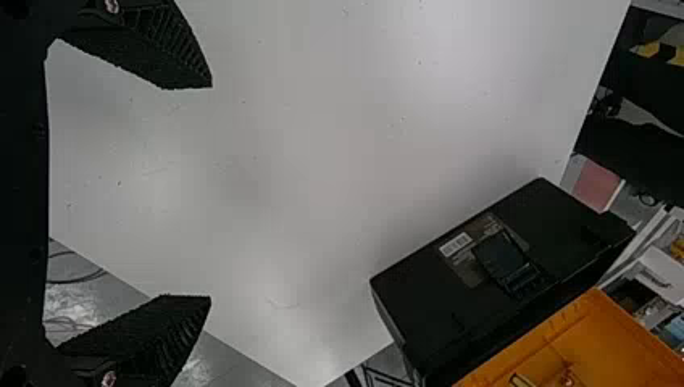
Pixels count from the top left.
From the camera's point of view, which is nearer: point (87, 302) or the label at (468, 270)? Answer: the label at (468, 270)
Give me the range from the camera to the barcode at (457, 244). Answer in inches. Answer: about 20.1 inches
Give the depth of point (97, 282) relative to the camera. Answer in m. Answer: about 1.247 metres
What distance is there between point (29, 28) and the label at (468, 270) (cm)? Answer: about 49.1 centimetres
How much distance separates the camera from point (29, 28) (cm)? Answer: about 7.9 centimetres
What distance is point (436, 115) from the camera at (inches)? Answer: about 13.9 inches
